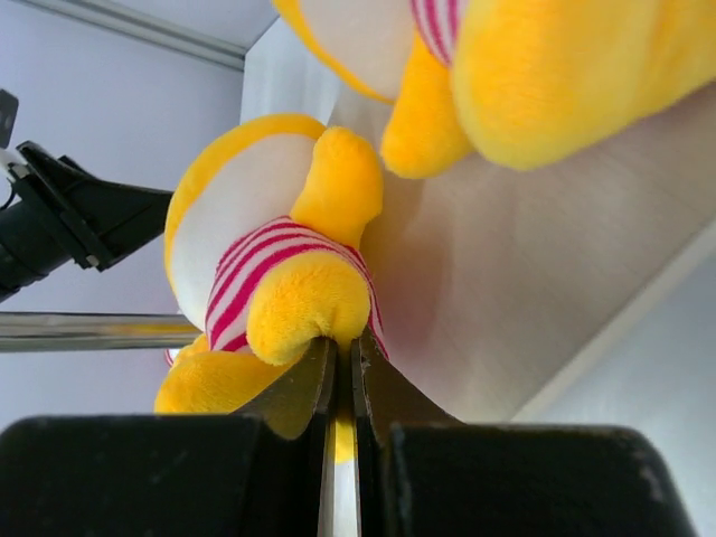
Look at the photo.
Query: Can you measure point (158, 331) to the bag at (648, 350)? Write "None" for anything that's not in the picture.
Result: None
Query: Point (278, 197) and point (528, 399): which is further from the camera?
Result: point (278, 197)
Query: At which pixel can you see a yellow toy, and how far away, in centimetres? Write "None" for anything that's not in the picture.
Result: (285, 270), 12.4 centimeters
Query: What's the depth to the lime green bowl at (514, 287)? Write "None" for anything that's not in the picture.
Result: None
